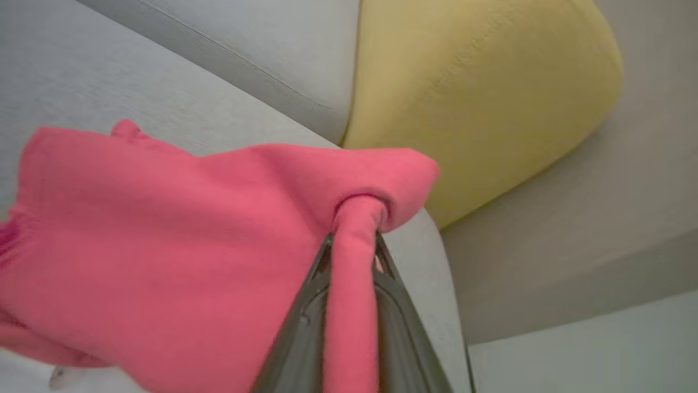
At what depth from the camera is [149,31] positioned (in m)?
0.358

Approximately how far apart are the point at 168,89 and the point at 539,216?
57.8 cm

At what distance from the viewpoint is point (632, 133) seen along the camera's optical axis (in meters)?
0.399

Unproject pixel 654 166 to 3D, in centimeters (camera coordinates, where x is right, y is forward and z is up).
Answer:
(43.5, 36.5, 7.4)

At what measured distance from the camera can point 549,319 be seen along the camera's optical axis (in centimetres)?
42.0

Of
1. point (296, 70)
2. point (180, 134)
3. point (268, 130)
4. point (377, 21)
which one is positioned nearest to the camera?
point (180, 134)

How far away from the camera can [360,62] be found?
63.9 cm

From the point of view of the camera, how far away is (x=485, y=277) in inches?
20.59

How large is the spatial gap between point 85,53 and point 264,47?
272 millimetres

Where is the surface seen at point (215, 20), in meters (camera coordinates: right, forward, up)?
(-0.207, 0.402, 0.303)

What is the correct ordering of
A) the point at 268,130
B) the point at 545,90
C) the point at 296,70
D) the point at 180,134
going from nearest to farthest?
the point at 180,134
the point at 268,130
the point at 545,90
the point at 296,70

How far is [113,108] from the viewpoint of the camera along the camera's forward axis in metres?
0.210

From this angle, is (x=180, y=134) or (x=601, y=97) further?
(x=601, y=97)

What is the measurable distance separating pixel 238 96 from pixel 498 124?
36.9 centimetres

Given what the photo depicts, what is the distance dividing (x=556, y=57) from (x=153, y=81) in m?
0.478

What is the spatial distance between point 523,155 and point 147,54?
1.766 feet

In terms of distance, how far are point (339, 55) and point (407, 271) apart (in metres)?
0.540

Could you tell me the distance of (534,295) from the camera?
446 mm

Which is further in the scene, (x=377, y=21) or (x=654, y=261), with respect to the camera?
(x=377, y=21)

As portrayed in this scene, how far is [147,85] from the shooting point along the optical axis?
248 millimetres

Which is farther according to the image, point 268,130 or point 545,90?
point 545,90

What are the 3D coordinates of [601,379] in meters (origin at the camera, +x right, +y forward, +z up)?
(0.341, 0.348, -0.219)

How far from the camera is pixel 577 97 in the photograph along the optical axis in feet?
1.246
